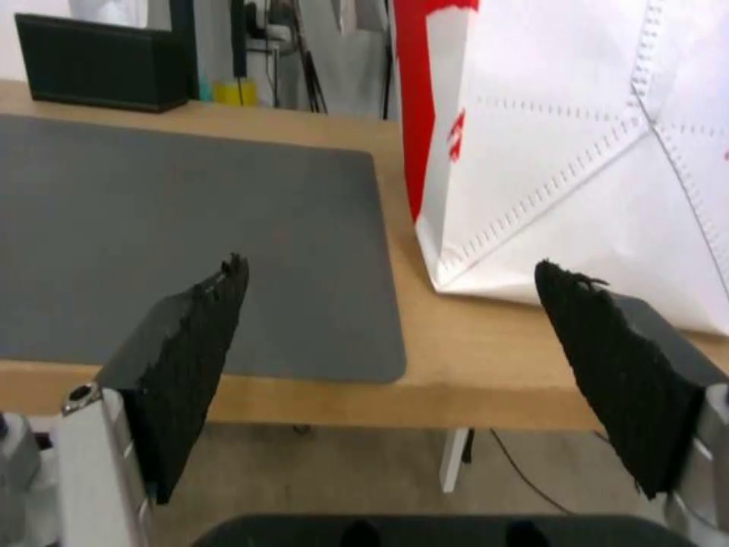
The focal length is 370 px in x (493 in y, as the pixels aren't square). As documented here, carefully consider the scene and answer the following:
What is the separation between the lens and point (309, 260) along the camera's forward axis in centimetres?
25.1

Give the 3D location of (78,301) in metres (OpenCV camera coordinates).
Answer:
(-0.164, 0.013, 0.209)

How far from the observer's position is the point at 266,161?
42.9 cm

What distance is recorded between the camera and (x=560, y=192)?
193 mm

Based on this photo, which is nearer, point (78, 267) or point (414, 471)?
point (78, 267)

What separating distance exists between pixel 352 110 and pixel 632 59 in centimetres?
263.3

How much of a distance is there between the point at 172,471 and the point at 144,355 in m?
0.02

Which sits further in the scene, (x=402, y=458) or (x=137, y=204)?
(x=402, y=458)

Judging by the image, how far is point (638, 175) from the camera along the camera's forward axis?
7.28 inches

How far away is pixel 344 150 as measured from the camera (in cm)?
49.5

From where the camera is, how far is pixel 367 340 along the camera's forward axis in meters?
0.19

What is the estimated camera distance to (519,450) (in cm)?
115.5

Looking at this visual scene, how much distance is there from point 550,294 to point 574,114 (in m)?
0.10

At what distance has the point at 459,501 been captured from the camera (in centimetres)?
99.9

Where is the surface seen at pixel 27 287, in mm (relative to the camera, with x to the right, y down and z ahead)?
(-198, 7, 215)

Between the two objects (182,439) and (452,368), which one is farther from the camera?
(452,368)

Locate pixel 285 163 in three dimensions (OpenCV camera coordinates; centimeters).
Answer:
(-9.2, -9.4, 42.6)

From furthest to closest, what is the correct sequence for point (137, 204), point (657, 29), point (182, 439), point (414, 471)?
point (414, 471), point (137, 204), point (657, 29), point (182, 439)

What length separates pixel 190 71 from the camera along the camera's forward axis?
2.380 ft

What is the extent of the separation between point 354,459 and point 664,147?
3.277ft

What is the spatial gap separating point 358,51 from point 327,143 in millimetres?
2255

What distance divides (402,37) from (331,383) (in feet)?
0.56

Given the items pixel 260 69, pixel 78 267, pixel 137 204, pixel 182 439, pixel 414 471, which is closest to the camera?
pixel 182 439
